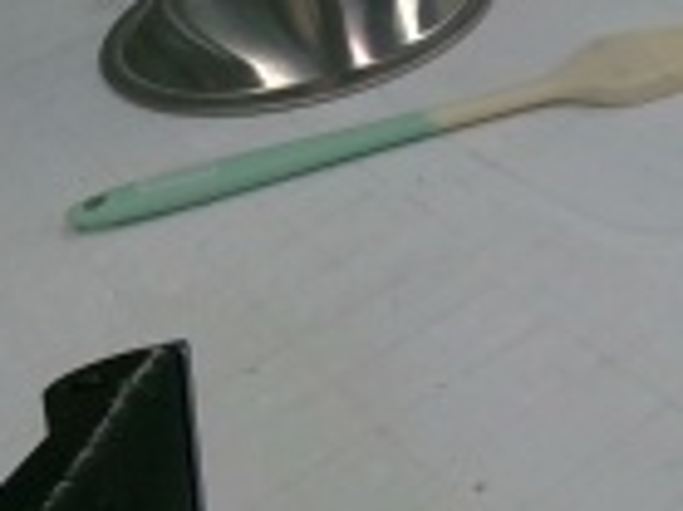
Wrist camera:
In this image, the depth of the spot at pixel <375, 474> is roughly 0.22 metres.
From the viewpoint of this photo, the spot at pixel <17, 356> is 0.28 metres away.
Between the spot at pixel <208, 420> and the spot at pixel <316, 257>, the one that lies farther from the camera is the spot at pixel <316, 257>.
Depth comparison of the spot at pixel <641, 361> and the spot at pixel <262, 341>: the farther is the spot at pixel <262, 341>.
From the viewpoint of this photo, the spot at pixel <577, 361> is 0.23 metres away.
